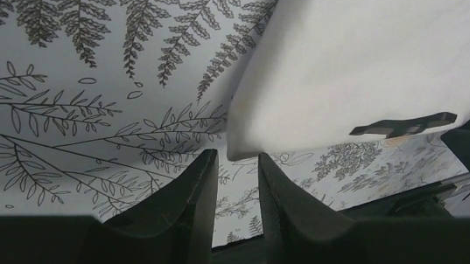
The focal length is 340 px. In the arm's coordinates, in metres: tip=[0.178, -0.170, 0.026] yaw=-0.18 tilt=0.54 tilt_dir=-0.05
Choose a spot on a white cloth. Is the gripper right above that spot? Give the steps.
White cloth: pixel (397, 21)
Going straight down, the gripper lands at: (235, 157)
Offset right in the picture ≈ 0.074 m
Offset up in the picture ≈ 0.048 m
Picture right, in the arm's axes = (cos(yaw), sin(yaw)) = (cos(-0.18), sin(-0.18)) = (0.984, -0.179)
Picture up, in the arm's axes = (-sin(yaw), cos(yaw)) = (0.179, 0.984)
Move = offset right * picture right + offset up * picture up = 0.074 * (0.984, -0.179) + 0.048 * (0.179, 0.984) = (0.081, 0.034) m
Goal = tip + move = (0.178, -0.170) + (0.081, 0.034) = (0.259, -0.136) m
Distance to move = sqrt(0.081^2 + 0.034^2) = 0.088 m
Lined up (within 0.02 m)? 0.088 >= 0.02, so no
